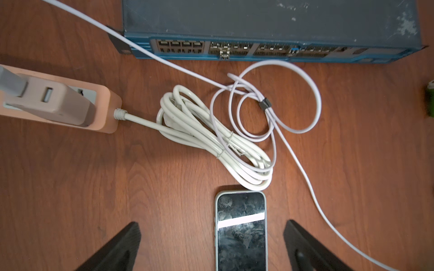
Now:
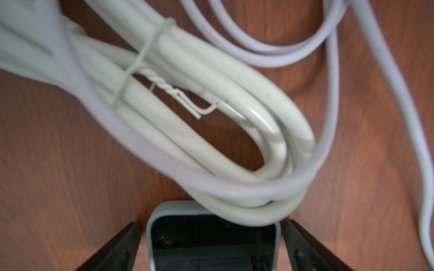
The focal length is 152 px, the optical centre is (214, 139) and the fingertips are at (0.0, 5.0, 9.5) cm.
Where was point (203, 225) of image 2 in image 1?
[238, 198]
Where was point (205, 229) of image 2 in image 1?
[238, 199]
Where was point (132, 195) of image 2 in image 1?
[206, 189]
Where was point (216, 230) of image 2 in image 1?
[242, 199]
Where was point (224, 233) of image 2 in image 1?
[245, 200]
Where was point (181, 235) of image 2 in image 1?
[229, 202]
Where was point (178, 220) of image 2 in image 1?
[228, 196]
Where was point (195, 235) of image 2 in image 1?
[234, 202]
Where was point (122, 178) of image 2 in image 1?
[203, 182]
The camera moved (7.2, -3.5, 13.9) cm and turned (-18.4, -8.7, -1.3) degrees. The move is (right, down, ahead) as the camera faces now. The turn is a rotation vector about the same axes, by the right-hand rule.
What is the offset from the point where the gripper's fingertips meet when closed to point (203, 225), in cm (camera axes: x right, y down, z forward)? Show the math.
Match in image 1: (238, 198)
Lens distortion: small
Corrected for the turn = (238, 198) rotated by (18.4, 8.7, 1.3) degrees = (259, 148)
Parallax in y = 148 - 225 = -77 px
Pixels from centre = 148 - 139 = 9 px
Depth = (focal length * move down - pixels from centre * move ahead) / parallax = (152 * (-3.5) - 9 * 13.9) / (-77) = (-532 - 125.1) / (-77) = -657.1 / (-77) = 8.5 cm
Right of the camera ≈ -0.6 cm
Down from the camera ≈ 4.5 cm
From the fingertips = (right, down, depth) - fingertips = (-0.6, 4.5, 8.5) - (0.0, 5.0, 9.5) = (-0.6, -0.5, -1.0) cm
Between the fingers? yes
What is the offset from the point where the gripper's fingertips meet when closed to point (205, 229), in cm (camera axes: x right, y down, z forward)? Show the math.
Match in image 1: (238, 199)
Lens distortion: small
Corrected for the turn = (238, 199) rotated by (18.4, 8.7, 1.3) degrees = (259, 149)
Parallax in y = 149 - 229 = -80 px
Pixels from centre = 149 - 139 = 10 px
Depth = (focal length * move down - pixels from centre * move ahead) / parallax = (152 * (-3.5) - 10 * 13.9) / (-80) = (-532 - 139) / (-80) = -671 / (-80) = 8.4 cm
Right of the camera ≈ -0.5 cm
Down from the camera ≈ 4.7 cm
From the fingertips = (right, down, depth) - fingertips = (-0.5, 4.7, 8.4) - (0.0, 5.0, 9.5) = (-0.5, -0.3, -1.1) cm
Between the fingers? yes
